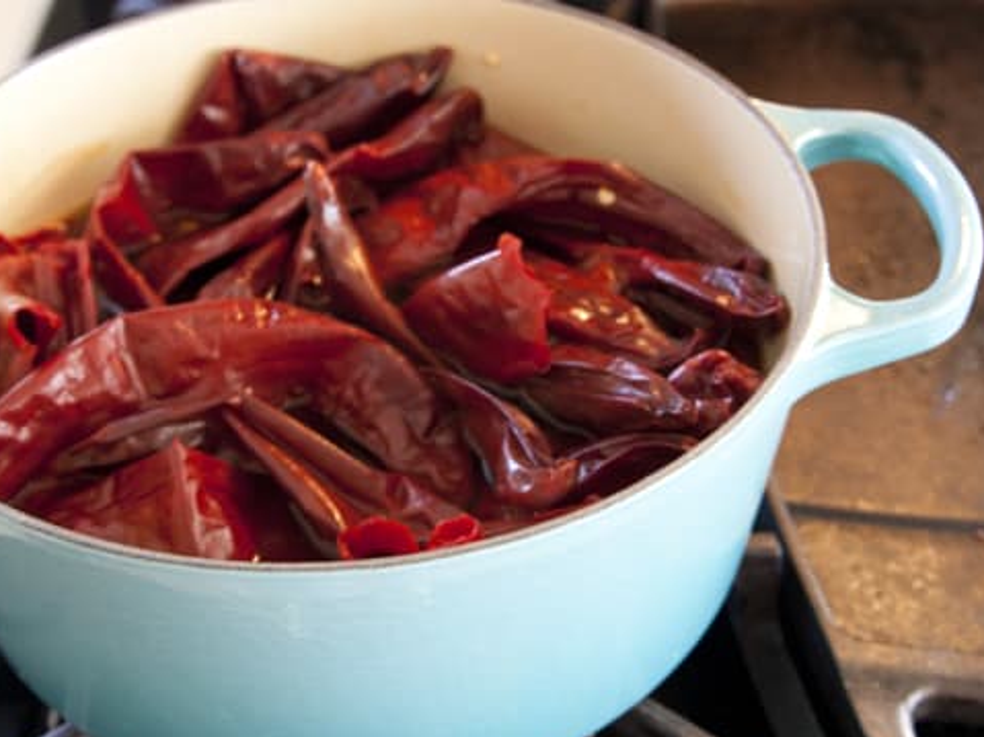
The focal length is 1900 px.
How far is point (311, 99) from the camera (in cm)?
62.4
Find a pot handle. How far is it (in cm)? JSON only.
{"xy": [948, 216], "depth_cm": 50.4}
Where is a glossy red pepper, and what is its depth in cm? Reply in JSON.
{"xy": [208, 378], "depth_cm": 51.2}
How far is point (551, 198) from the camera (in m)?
0.589
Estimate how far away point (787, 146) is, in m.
0.520
